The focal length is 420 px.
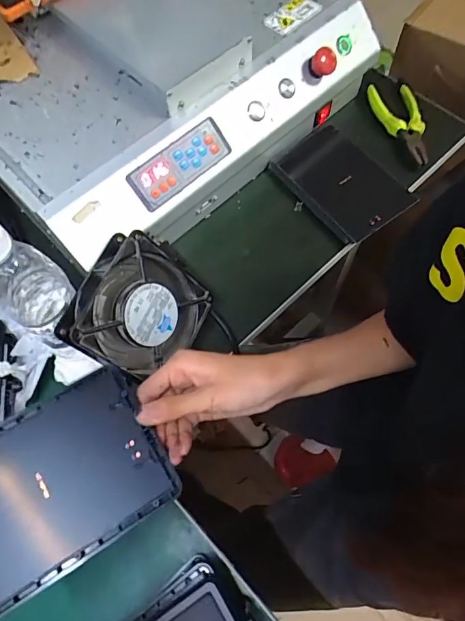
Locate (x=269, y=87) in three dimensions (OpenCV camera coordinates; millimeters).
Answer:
(41, -245, 463)

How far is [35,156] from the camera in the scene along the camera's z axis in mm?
427

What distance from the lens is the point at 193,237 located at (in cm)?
52.2

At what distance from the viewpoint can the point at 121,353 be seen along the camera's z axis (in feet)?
1.39

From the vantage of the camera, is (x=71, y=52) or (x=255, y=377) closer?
(x=255, y=377)

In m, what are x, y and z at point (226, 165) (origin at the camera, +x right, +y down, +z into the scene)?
(-0.007, -0.158, 0.460)

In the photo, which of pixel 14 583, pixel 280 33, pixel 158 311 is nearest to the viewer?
pixel 14 583

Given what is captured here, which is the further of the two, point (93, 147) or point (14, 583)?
point (93, 147)

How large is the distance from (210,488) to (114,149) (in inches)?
39.45

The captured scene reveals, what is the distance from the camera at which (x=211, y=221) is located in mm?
531

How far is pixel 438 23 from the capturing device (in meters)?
0.95

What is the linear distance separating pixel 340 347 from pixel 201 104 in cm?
29.0

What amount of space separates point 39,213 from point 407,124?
1.497 feet

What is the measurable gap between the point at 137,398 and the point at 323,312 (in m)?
0.87

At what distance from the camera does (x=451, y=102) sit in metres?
0.74

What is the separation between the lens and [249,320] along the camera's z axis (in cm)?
47.4

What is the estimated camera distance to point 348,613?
0.55m

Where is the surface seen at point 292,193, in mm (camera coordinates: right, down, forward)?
(75, -147, 530)

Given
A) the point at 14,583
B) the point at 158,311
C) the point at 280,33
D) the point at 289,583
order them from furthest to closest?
the point at 289,583, the point at 280,33, the point at 158,311, the point at 14,583

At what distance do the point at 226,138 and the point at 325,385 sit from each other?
10.97 inches

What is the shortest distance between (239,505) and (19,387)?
871 millimetres

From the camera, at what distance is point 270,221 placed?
0.53 meters

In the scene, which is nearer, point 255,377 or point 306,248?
point 255,377
